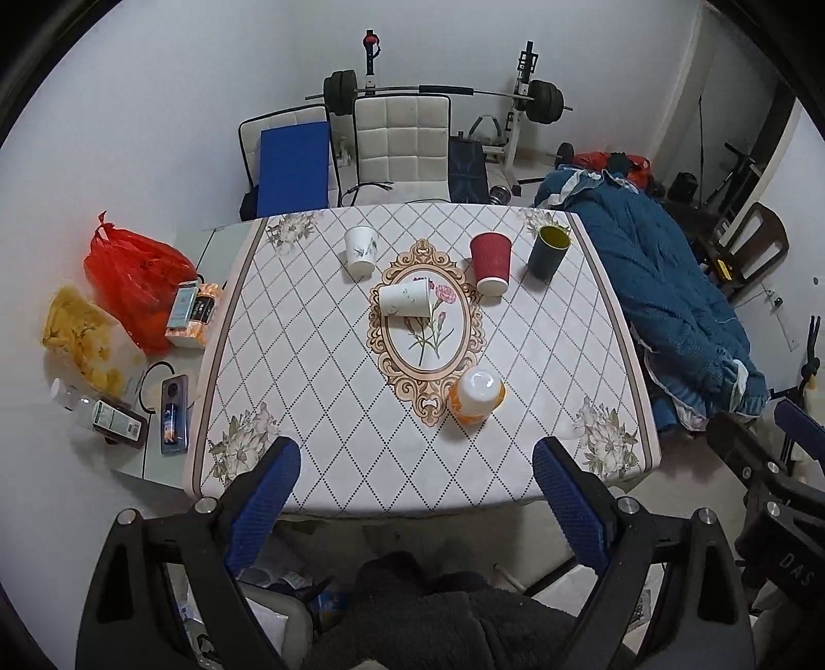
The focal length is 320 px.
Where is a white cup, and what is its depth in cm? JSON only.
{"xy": [359, 249], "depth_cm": 58.5}
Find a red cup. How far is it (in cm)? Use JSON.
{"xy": [490, 263], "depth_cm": 56.2}
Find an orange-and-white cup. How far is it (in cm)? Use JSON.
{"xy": [476, 395], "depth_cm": 41.8}
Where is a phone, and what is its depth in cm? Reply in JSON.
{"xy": [174, 415], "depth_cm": 46.0}
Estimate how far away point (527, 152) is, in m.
2.150
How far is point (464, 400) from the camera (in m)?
0.431
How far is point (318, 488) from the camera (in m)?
0.436
